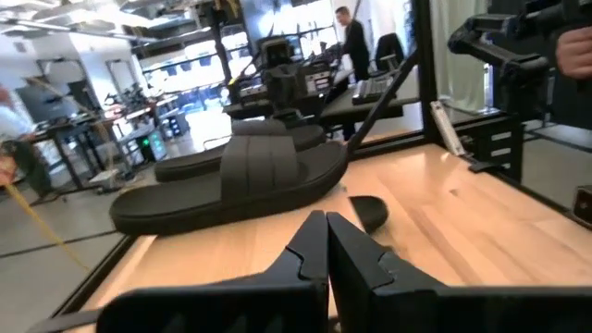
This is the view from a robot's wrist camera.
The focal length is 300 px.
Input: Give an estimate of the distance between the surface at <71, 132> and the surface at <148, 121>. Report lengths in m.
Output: 0.90
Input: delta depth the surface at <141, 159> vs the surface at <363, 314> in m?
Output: 3.93
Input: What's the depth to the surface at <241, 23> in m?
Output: 1.13
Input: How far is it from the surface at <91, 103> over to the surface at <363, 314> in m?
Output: 4.82
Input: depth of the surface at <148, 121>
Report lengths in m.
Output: 4.17
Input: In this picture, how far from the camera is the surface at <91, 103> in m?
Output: 3.91
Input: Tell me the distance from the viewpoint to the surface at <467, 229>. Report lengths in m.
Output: 0.43
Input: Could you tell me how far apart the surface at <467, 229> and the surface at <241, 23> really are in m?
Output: 1.05
